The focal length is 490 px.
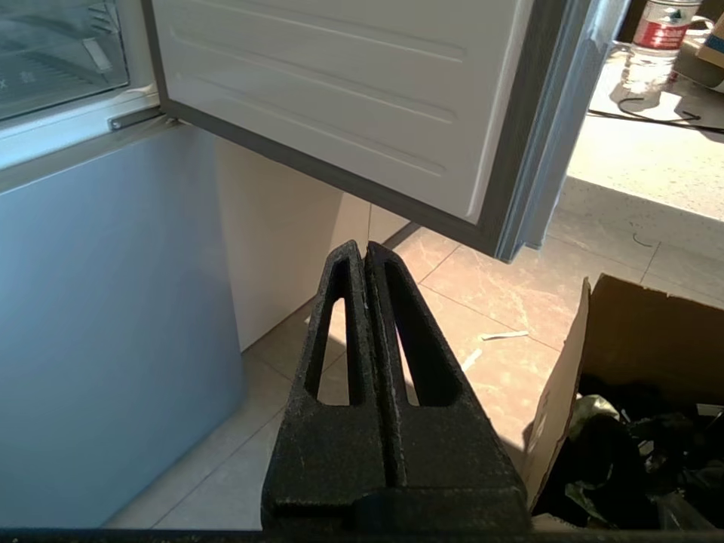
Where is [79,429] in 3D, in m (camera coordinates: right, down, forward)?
(-0.490, 0.274, 0.802)

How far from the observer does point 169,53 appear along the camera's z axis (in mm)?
652

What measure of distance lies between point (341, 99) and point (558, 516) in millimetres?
963

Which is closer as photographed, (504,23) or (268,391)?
(504,23)

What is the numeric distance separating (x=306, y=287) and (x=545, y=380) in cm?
68.9

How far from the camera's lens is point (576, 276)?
1.675 meters

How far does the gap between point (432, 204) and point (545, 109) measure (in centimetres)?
14.0

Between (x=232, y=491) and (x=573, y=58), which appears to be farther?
(x=232, y=491)

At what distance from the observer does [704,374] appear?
1127 millimetres

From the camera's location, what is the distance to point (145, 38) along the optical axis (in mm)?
691

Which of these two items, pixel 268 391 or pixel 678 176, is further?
pixel 268 391

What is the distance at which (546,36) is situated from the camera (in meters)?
0.369

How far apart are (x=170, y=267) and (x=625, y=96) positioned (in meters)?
0.760

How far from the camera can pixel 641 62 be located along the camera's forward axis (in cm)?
73.6

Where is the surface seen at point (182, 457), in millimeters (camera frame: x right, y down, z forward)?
(-418, 431, 1098)

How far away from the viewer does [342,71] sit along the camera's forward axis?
490 millimetres

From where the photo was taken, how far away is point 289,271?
1.250 meters

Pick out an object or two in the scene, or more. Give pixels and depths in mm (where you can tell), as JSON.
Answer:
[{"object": "open door", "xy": [326, 83], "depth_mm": 510}, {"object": "water bottle", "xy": [658, 29]}]
